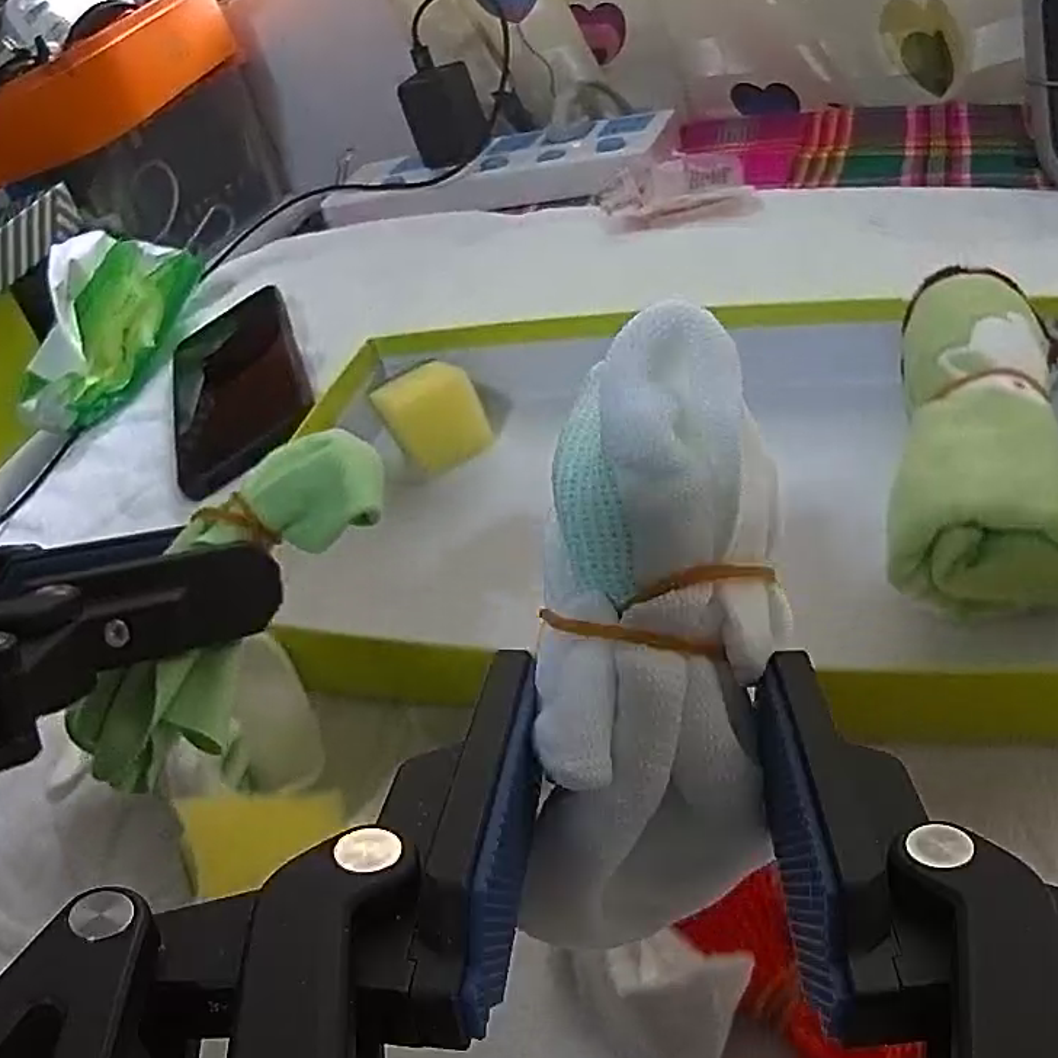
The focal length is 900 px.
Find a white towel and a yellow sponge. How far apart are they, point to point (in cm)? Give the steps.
White towel: pixel (650, 826), depth ~ 10.3 cm
Yellow sponge: pixel (432, 413), depth ~ 31.7 cm
Difference in the image plane ~ 9.7 cm
Depth difference = 31.7 - 10.3 = 21.4 cm
Straight-line distance = sqrt(difference in the image plane**2 + depth difference**2) = sqrt(9.7**2 + 21.4**2) = 23.5 cm
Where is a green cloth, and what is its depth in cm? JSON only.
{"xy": [990, 518], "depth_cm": 20.2}
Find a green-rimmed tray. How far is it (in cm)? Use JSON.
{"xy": [409, 609], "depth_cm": 28.0}
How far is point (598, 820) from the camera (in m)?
0.100
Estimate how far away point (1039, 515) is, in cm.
19.8
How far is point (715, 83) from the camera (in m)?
0.577
